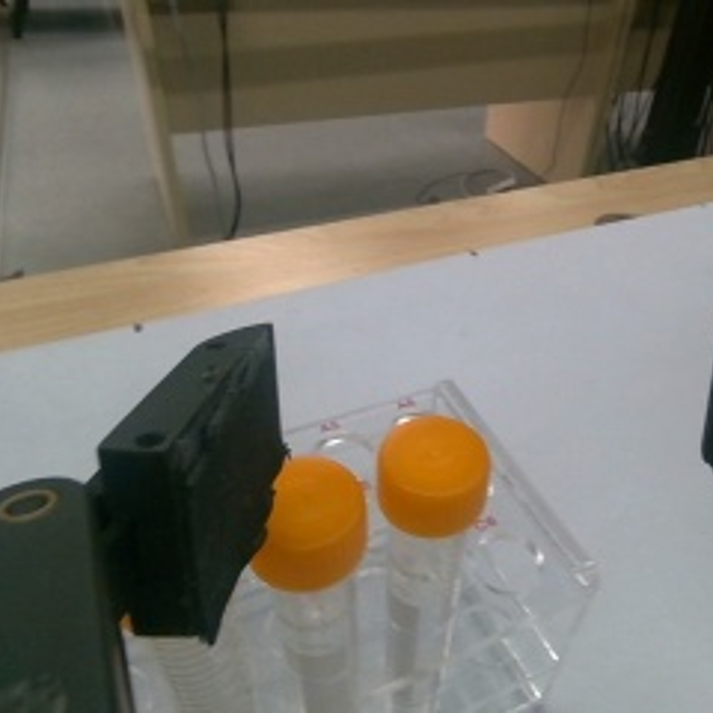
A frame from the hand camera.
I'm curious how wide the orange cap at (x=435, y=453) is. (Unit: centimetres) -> about 1.9 centimetres
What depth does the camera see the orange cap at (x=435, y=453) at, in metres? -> about 0.116 metres
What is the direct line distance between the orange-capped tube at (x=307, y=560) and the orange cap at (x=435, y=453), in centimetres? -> about 2.9 centimetres
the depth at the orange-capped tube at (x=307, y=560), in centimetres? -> about 10.3 centimetres
